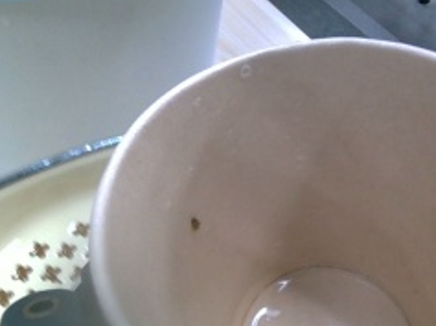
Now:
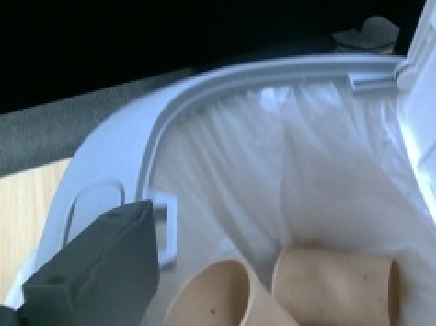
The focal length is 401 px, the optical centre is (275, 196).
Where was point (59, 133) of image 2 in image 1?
out of view
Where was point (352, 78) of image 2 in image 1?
out of view
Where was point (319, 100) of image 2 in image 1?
out of view
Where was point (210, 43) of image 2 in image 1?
out of view
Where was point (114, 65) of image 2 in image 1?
out of view
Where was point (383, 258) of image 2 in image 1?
out of view
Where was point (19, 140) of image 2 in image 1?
out of view
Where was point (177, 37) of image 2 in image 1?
out of view
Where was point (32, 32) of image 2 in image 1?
out of view
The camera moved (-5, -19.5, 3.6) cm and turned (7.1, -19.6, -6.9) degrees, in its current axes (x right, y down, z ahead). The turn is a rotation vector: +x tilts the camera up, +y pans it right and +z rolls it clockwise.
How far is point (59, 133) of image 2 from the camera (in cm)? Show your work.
In image 1: out of view, so can't triangulate
Depth by eye ≈ 147.1 cm
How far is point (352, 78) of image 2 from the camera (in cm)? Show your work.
In image 1: out of view, so can't triangulate
Depth by eye ≈ 20.6 cm
